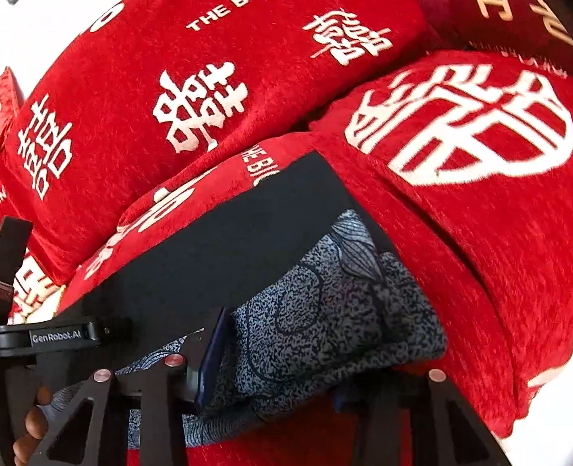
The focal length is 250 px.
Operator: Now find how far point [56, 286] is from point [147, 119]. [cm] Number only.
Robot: 64.0
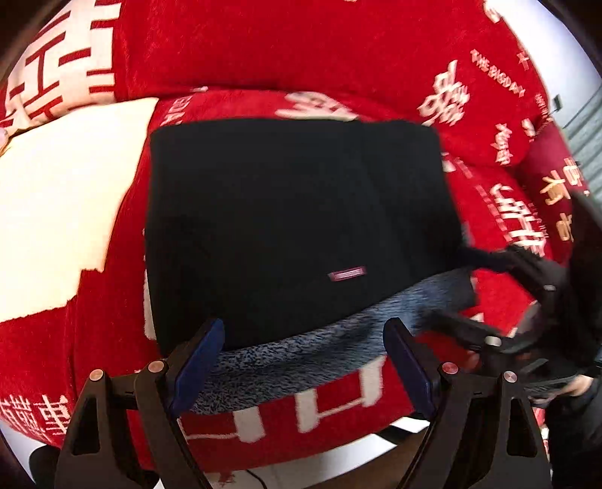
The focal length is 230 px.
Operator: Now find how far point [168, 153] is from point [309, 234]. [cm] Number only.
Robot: 12.0
